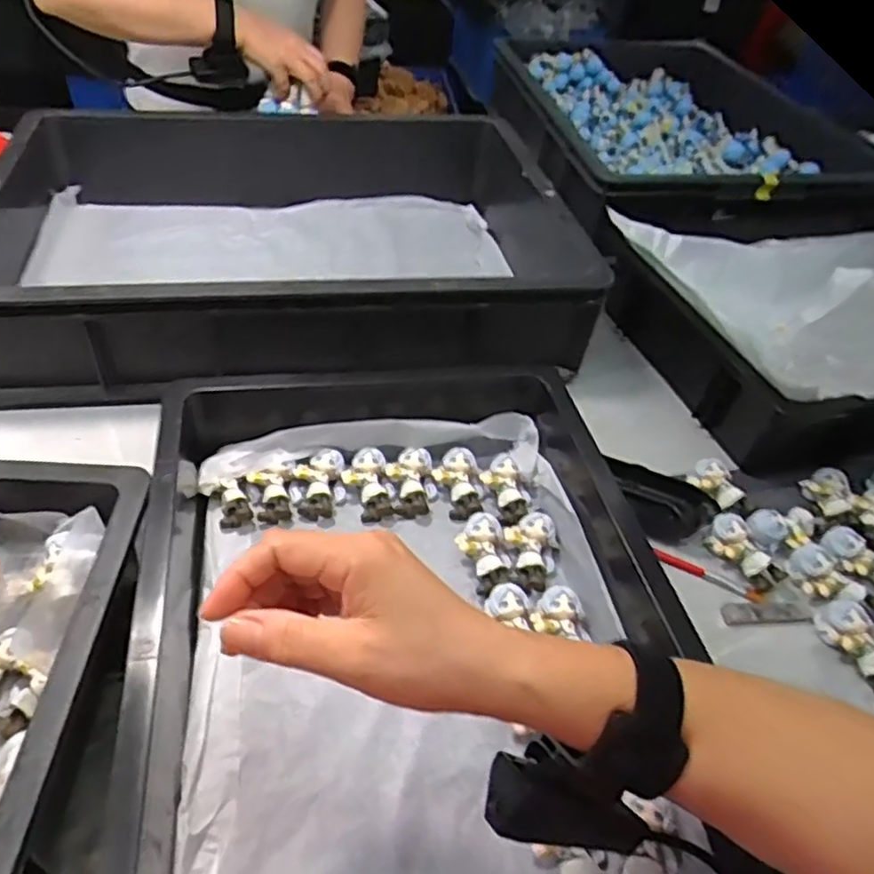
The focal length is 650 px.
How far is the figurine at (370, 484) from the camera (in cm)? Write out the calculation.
Edge pixels: (363, 448), (373, 522)
Actual size ≈ 6.0 cm
Apparent size = √((373 − 363)² + (522 − 448)²) = 75 px
Distance from the camera = focal length × actual size / apparent size = 650 × 6.0 / 75 = 52.0 cm
